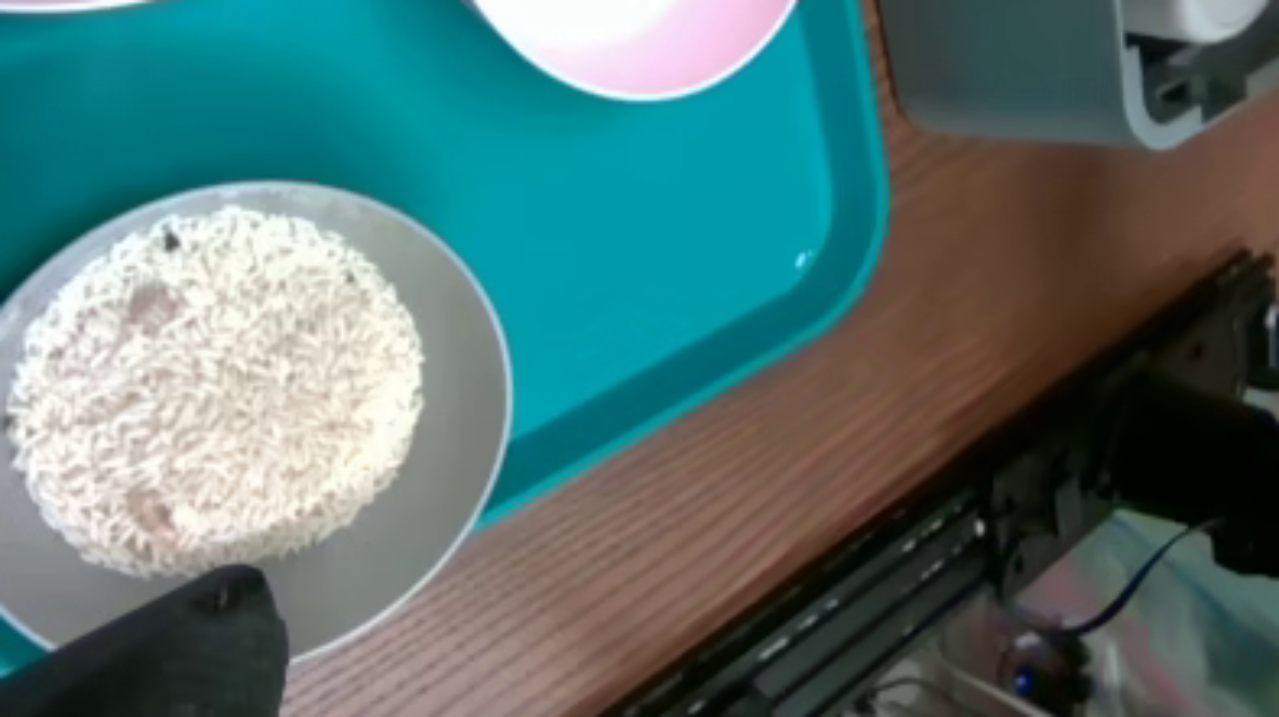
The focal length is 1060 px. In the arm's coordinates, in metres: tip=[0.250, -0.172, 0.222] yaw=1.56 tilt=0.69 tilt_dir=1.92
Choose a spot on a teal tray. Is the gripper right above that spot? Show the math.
Teal tray: pixel (667, 228)
Where the gripper would land: (249, 225)
Offset right in the picture ≈ 0.130 m
Offset up in the picture ≈ -0.020 m
Picture right, in the arm's axes = (cos(yaw), sin(yaw)) = (cos(1.56), sin(1.56)) = (0.011, 1.000)
Picture up, in the arm's axes = (-sin(yaw), cos(yaw)) = (-1.000, 0.011)
Move = offset right * picture right + offset up * picture up = 0.130 * (0.011, 1.000) + (-0.020) * (-1.000, 0.011) = (0.021, 0.130) m
Target = tip + move = (0.250, -0.172) + (0.021, 0.130) = (0.271, -0.042) m
Length of the move = sqrt(0.021^2 + 0.130^2) = 0.132 m
Lined up (within 0.02 m)? 0.132 >= 0.02, so no
